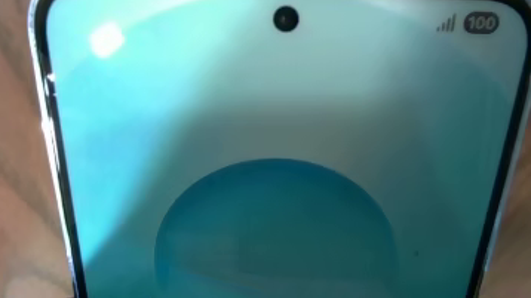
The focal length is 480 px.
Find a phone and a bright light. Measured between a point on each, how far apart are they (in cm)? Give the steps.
Phone: at (285, 111), depth ≈ 7.0 cm
Bright light: at (107, 39), depth ≈ 6.6 cm
Difference across the image ≈ 2.6 cm
Depth difference = 7.0 - 6.6 = 0.4 cm
Distance = √(difference across the image² + depth difference²) = √(2.6² + 0.4²) = 2.6 cm
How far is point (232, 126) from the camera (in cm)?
7.1
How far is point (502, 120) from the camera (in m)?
0.070
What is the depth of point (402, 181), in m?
0.074
